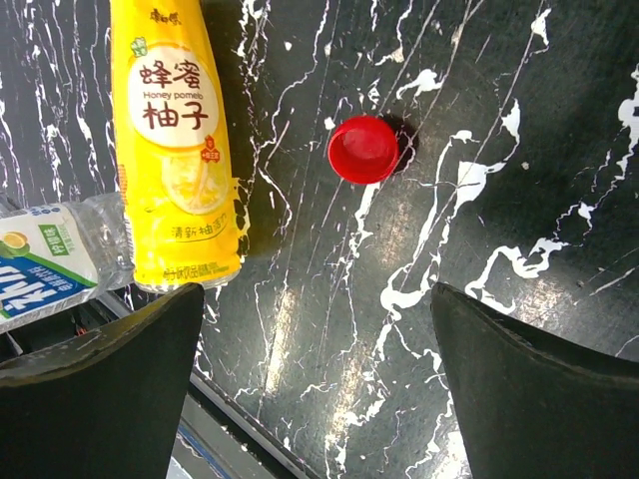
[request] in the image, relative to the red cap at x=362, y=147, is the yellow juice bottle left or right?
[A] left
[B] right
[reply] A
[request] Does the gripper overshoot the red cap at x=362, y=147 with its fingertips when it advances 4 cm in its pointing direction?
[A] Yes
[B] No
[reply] B
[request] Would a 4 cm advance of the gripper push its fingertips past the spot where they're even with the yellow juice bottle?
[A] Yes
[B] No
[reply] B
